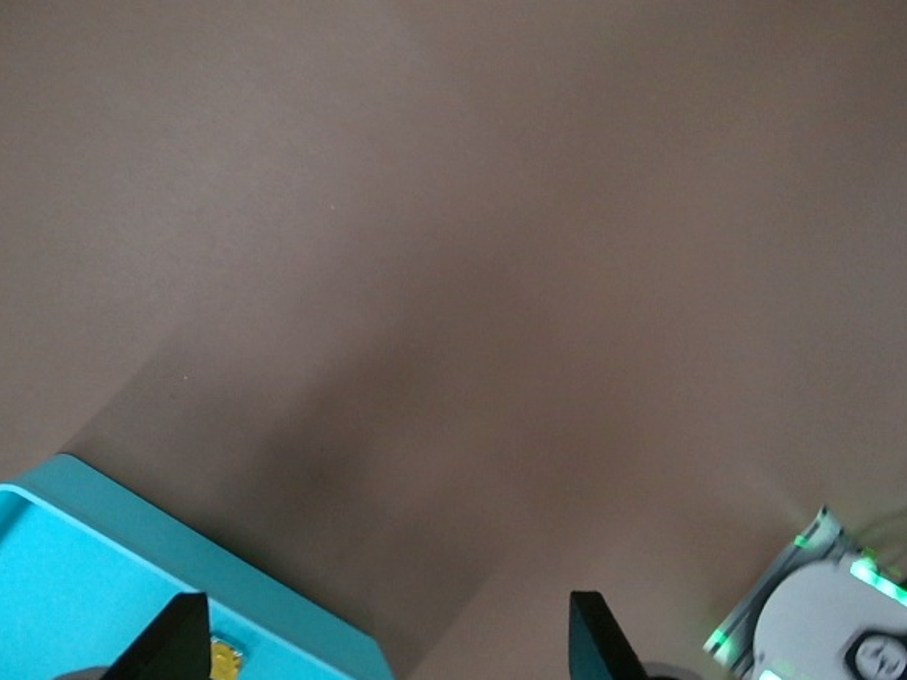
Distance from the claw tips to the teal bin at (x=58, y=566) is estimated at 15.1 in.
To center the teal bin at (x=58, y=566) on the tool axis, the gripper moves 10.2 in left and 4.0 in down.
